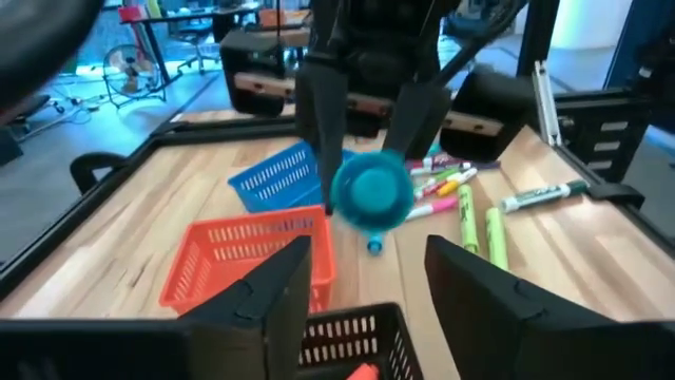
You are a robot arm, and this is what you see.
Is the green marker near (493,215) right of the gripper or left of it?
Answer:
right
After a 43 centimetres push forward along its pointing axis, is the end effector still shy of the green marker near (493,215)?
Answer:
no
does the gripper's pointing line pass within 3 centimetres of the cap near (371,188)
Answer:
yes
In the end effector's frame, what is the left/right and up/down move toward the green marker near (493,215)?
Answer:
16.8 centimetres to the right and 10.5 centimetres down
